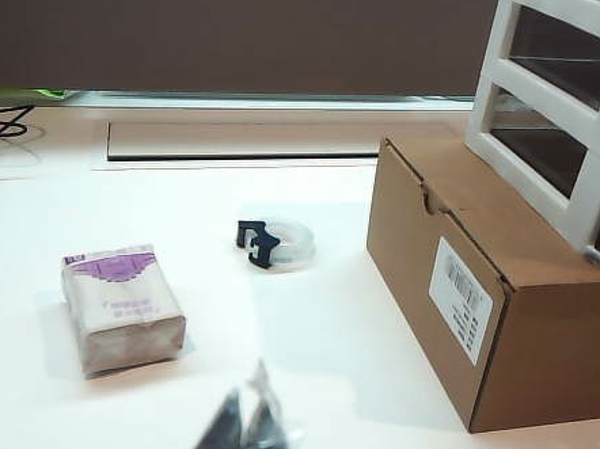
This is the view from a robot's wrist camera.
the black clip located at <273, 242> observed depth (cm) = 43
